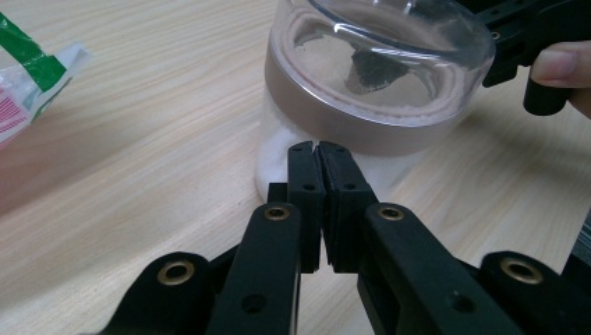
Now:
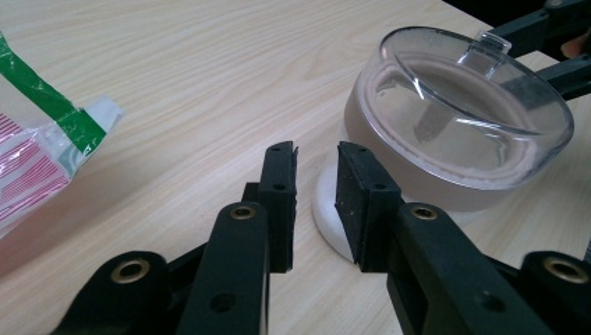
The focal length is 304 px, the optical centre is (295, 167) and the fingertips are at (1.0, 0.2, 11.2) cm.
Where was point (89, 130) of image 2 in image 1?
[54, 72]
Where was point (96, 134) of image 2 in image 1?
[62, 76]
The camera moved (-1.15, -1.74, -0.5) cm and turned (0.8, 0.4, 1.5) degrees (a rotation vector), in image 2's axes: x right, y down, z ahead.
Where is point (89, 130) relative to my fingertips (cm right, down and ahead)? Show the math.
In image 1: (54, 72)
Lens distortion: small
With the camera's turn undone = (54, 72) rotated by (-0.8, -0.4, -1.5) degrees = (49, 82)
Shift in y = 82 - 130 = -48 px
Pixels from centre = 82 - 167 = -85 px
Depth = (focal length * move down - pixels from centre * move ahead) / shift = (304 * (-1.74) - (-85) * (-0.5)) / (-48) = (-528.96 - 42.5) / (-48) = -571.46 / (-48) = 11.9 cm
Right of the camera = (x - centre x) * depth / focal length = (89 - 295) * 11.9 / 304 = -8.1 cm
Down from the camera = (y - centre y) * depth / focal length = (130 - 167) * 11.9 / 304 = -1.4 cm
Offset = (right, down, depth) - fingertips = (-8.1, -1.4, 11.9) - (1.0, 0.2, 11.2) = (-9.1, -1.6, 0.7) cm
Would the fingertips close on that exact spot? no
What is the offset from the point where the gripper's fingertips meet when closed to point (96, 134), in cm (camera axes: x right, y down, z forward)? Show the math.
In image 1: (62, 76)
Lens distortion: small
With the camera's turn undone = (62, 76) rotated by (-0.8, -0.4, -1.5) degrees = (57, 86)
Shift in y = 86 - 134 = -48 px
Pixels from centre = 86 - 167 = -81 px
Depth = (focal length * move down - pixels from centre * move ahead) / shift = (304 * (-1.74) - (-81) * (-0.5)) / (-48) = (-528.96 - 40.5) / (-48) = -569.46 / (-48) = 11.9 cm
Right of the camera = (x - centre x) * depth / focal length = (96 - 295) * 11.9 / 304 = -7.8 cm
Down from the camera = (y - centre y) * depth / focal length = (134 - 167) * 11.9 / 304 = -1.3 cm
Offset = (right, down, depth) - fingertips = (-7.8, -1.3, 11.9) - (1.0, 0.2, 11.2) = (-8.8, -1.5, 0.7) cm
Would the fingertips close on that exact spot? no
